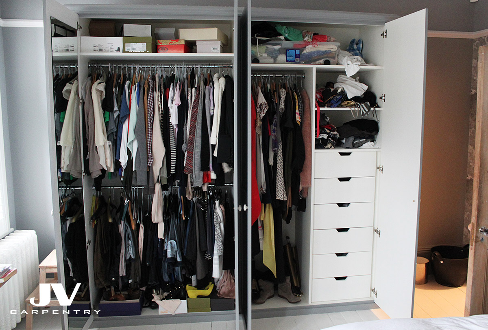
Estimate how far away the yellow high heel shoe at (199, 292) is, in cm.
280.9
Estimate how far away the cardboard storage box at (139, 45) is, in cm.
256.2
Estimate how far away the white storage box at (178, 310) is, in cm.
278.1
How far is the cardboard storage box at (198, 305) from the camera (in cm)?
279.9
